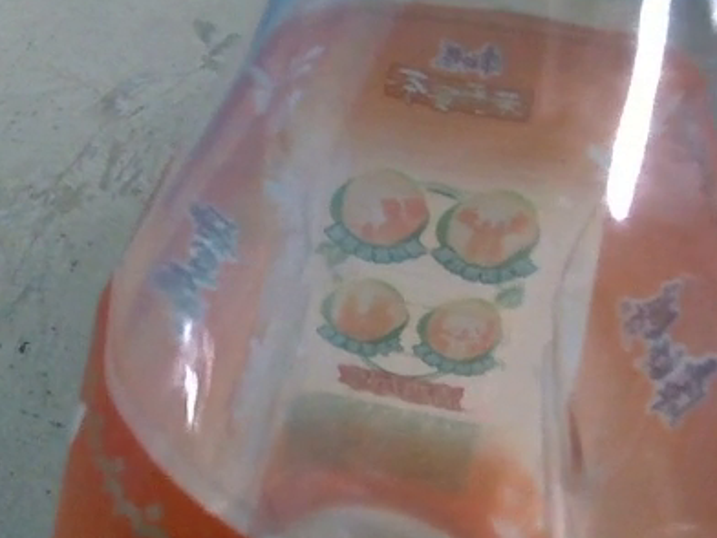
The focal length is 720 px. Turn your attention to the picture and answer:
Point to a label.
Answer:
[430, 275]

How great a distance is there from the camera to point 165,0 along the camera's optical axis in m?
0.474

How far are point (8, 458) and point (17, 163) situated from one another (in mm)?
165

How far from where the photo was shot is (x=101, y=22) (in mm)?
445

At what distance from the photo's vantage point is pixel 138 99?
0.376m

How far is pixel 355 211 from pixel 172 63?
0.216 meters

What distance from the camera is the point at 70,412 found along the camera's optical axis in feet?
0.733

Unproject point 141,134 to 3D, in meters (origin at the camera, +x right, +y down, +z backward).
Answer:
(-0.105, -0.065, -0.350)

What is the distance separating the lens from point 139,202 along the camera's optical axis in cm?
30.9

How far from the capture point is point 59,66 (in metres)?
0.399

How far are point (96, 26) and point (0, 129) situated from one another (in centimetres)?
12.3

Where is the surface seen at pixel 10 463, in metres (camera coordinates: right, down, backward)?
(-0.105, 0.058, -0.208)

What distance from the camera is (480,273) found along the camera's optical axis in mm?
232

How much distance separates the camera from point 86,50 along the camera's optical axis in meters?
0.416

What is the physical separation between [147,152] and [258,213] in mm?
129
